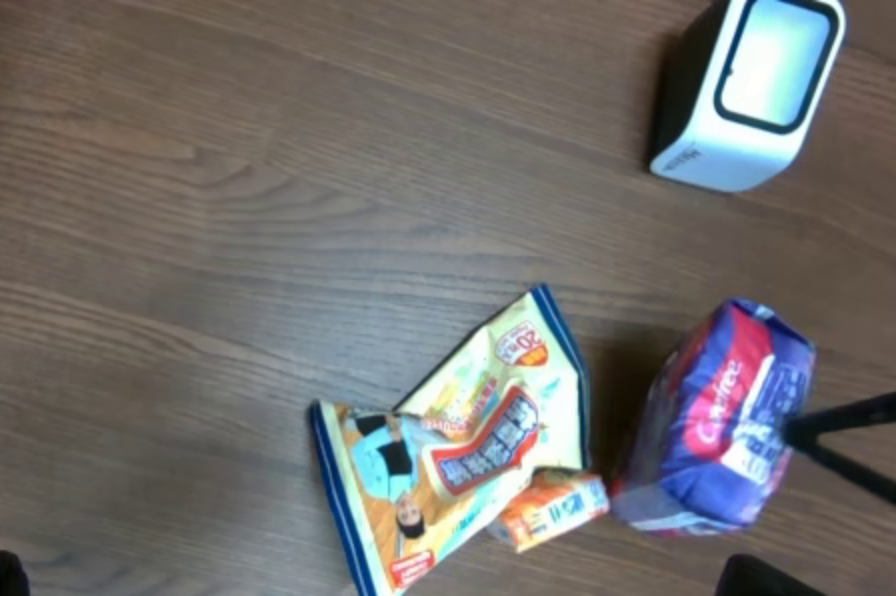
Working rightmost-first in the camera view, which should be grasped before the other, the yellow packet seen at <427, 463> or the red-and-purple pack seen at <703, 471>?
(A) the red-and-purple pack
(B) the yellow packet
(A) the red-and-purple pack
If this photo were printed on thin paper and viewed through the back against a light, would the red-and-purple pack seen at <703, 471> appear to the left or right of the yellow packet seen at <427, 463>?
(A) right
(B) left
(B) left
